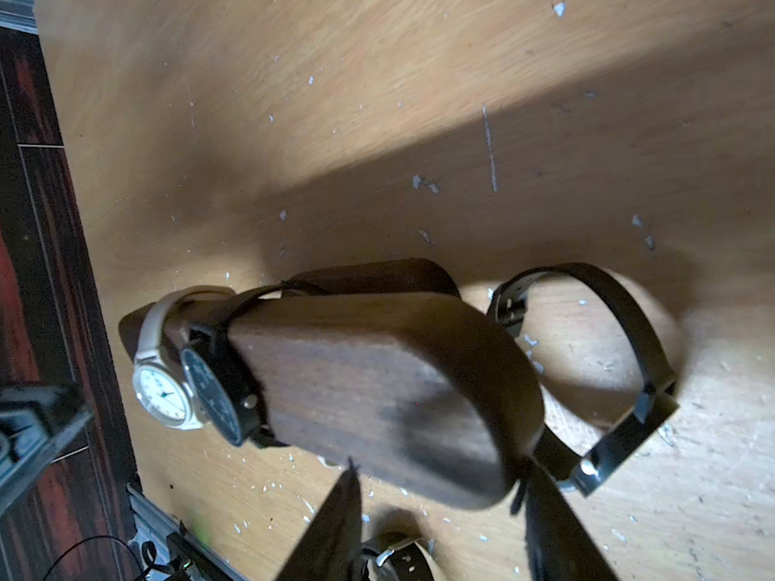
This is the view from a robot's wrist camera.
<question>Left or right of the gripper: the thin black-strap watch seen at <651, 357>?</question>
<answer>right</answer>
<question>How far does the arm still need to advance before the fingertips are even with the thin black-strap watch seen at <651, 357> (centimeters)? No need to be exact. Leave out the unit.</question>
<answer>3</answer>
